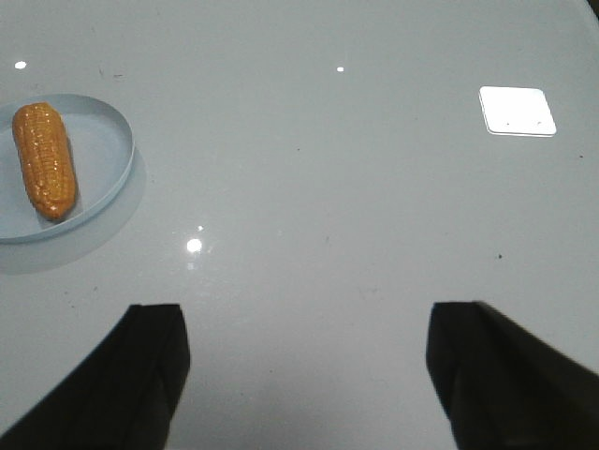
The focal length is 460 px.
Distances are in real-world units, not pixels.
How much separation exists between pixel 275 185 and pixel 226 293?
0.123m

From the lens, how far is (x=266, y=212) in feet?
1.421

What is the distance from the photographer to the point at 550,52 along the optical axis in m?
0.578

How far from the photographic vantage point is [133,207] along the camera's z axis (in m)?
0.437

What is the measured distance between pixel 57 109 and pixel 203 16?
23.3cm

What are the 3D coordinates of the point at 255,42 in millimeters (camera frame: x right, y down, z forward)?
(-52, -219, 591)

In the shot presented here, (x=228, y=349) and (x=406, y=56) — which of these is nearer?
(x=228, y=349)

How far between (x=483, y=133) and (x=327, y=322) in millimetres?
275

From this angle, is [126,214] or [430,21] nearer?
[126,214]

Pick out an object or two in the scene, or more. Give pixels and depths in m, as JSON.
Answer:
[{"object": "corn", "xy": [43, 159], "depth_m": 0.422}, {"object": "plate", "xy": [107, 159], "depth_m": 0.473}]

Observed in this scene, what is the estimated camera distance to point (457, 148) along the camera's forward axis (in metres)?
0.482

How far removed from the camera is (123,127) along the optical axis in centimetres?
49.4

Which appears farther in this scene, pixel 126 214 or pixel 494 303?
pixel 126 214

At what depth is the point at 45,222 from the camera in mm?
427

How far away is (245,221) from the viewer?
1.400 feet

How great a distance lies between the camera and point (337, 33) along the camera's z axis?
1.977 feet

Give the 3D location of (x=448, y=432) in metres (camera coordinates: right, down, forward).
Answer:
(0.105, 0.151, 0.322)
